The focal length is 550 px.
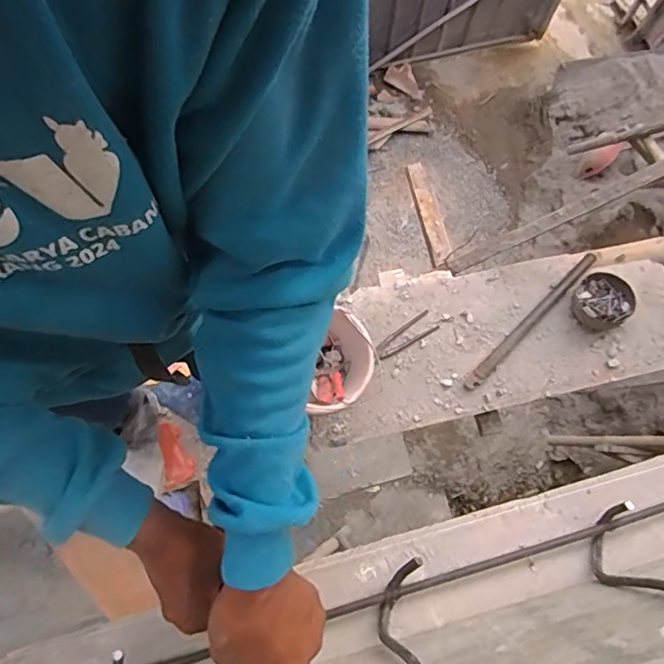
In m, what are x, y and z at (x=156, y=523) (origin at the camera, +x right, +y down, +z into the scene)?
(-0.131, 0.143, 0.406)

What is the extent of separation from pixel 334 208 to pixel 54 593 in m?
1.534

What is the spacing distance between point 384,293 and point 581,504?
876mm

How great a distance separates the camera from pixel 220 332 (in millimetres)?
354

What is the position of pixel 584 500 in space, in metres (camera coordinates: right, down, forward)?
(0.255, 0.170, 0.553)

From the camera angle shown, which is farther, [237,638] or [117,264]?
[237,638]

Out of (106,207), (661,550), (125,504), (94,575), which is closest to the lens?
(106,207)

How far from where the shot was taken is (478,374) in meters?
1.326

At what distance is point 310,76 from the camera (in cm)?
25.3

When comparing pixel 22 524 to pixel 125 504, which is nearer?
pixel 125 504

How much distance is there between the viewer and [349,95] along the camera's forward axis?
0.882 feet

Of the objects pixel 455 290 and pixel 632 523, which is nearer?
pixel 632 523

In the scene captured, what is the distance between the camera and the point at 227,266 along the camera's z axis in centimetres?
32.5

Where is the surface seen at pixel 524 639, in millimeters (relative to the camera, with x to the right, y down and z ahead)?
(144, 230, 409)

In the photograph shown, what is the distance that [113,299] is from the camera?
328mm

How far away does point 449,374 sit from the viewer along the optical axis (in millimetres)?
1327

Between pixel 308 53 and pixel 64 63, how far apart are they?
0.110 m

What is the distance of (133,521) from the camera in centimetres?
40.2

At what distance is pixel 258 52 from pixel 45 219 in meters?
0.115

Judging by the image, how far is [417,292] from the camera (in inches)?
54.42

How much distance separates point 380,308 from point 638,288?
26.32 inches

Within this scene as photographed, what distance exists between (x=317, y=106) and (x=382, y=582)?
0.434 m

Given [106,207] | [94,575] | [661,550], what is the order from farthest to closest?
[94,575] > [661,550] > [106,207]
